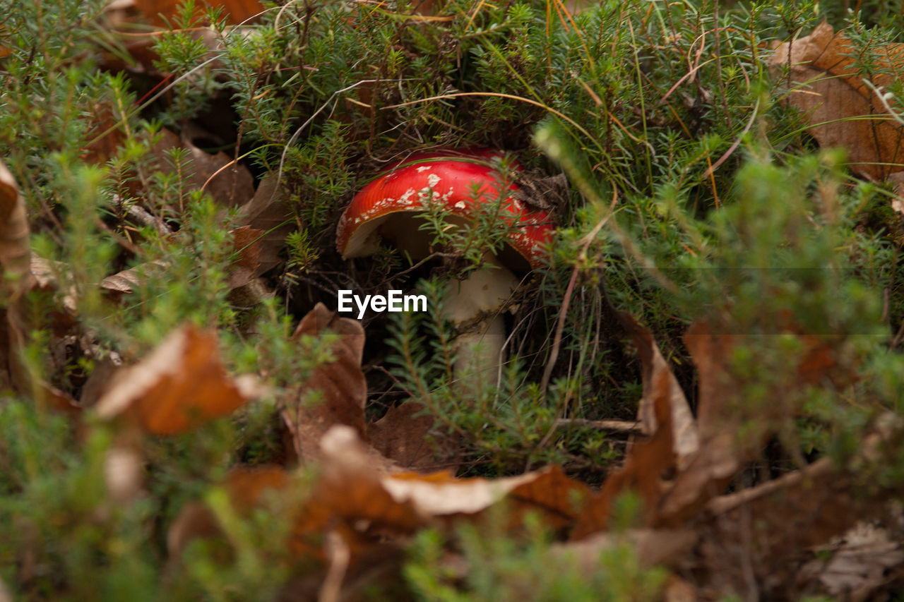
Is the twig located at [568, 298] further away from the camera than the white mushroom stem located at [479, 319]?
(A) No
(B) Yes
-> A
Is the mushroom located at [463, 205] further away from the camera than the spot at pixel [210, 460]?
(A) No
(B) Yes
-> B
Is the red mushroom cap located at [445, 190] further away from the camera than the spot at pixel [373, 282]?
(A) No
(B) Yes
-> A
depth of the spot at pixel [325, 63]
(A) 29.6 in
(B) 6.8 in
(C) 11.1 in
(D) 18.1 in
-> D
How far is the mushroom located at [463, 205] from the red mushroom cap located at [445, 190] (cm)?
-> 1.0 cm
